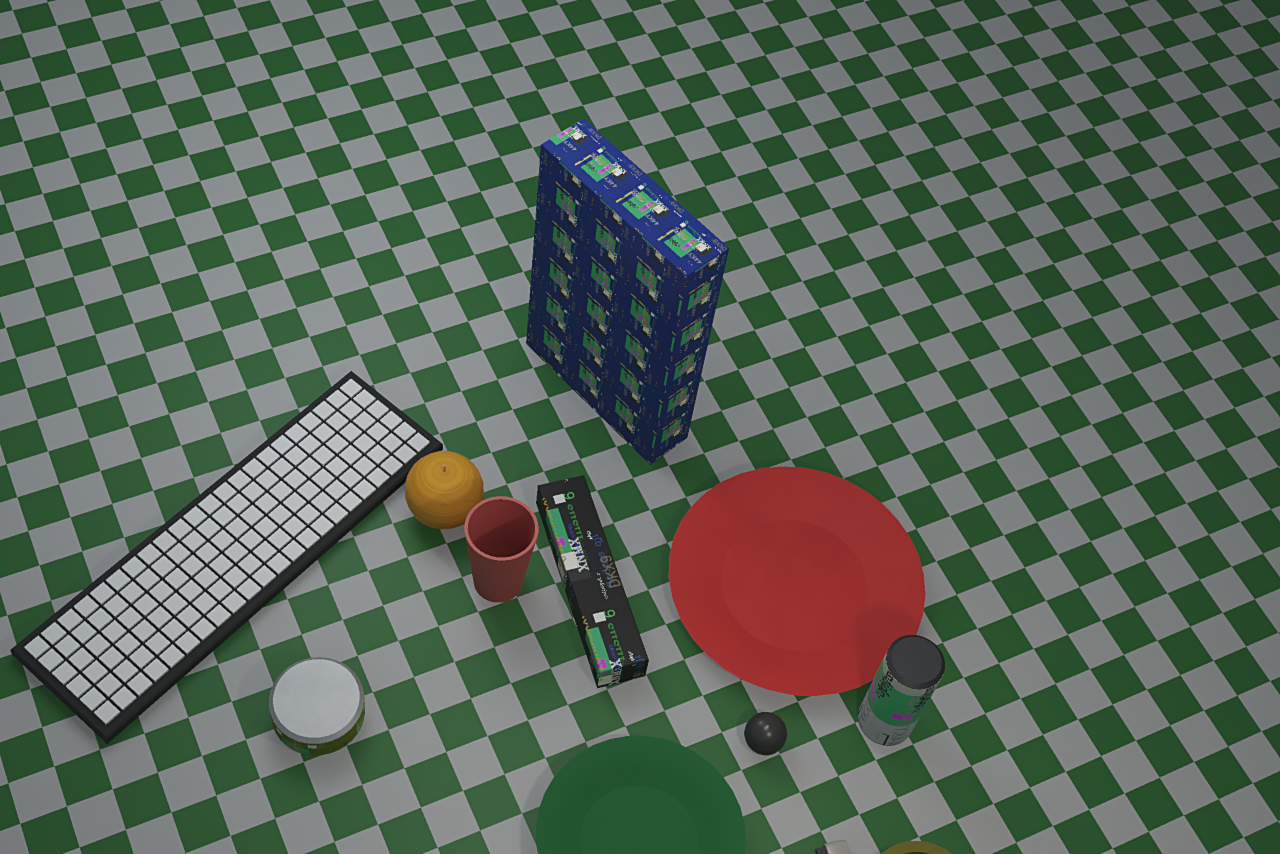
Pixel (722,306) is at a depth of 193 centimeters.
From the viewpoint of this photo, the ball at (765,733) is 162 centimeters away.
The cup at (500,538) appears at a camera distance of 170 centimeters.
The segment joining the box at (621,289) and the cup at (500,538) has a length of 27 centimeters.
In this photo, of pixel (412,30) and pixel (235,546), the more distant one is pixel (412,30).
For pixel (18,509) versus pixel (527,179), closer to the camera is pixel (18,509).
Along the camera's viewing axis, the box at (621,289) is 165 centimeters out.
In the real scene, pixel (235,546) and the ball at (765,733) are separated by 53 centimeters, point to point.
